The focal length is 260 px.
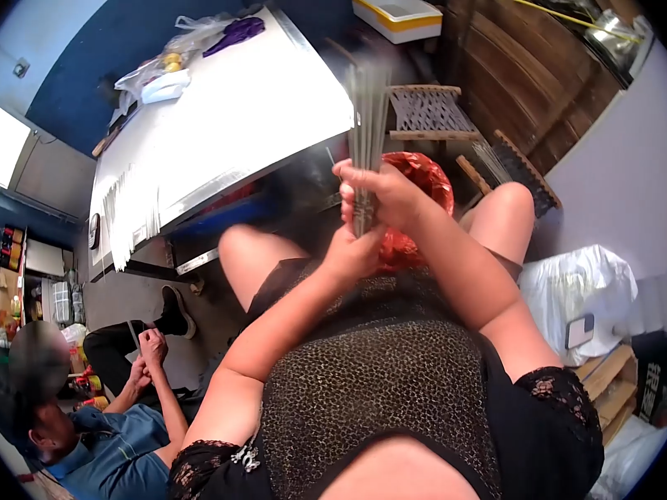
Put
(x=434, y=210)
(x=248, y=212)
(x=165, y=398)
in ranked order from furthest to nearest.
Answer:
(x=248, y=212), (x=165, y=398), (x=434, y=210)

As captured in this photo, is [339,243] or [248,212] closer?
[339,243]

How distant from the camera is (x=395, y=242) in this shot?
602mm

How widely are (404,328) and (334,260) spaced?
133 millimetres

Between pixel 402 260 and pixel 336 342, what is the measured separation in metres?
0.39

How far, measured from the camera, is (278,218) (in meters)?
0.90

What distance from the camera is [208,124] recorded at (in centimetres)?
49.8

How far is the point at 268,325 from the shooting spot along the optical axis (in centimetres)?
33.1

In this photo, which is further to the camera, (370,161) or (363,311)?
(363,311)

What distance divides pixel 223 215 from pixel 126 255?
445 mm

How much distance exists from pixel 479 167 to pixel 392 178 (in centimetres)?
49.4

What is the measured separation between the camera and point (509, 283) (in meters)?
0.29

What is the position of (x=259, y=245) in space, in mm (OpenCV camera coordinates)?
(-143, -8, 486)

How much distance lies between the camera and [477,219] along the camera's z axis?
1.504 feet

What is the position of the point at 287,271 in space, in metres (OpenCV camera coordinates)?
(-0.089, 0.042, 0.495)

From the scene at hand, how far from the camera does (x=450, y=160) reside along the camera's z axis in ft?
2.68

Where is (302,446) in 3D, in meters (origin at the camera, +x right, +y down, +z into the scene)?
(-0.025, 0.164, 0.166)

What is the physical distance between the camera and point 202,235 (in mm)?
951

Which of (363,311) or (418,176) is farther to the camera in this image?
(418,176)

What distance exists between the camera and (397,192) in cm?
30.2

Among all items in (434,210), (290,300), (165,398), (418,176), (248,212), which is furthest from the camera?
(248,212)

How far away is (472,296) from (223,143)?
54.5cm

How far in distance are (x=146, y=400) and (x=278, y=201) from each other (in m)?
0.86
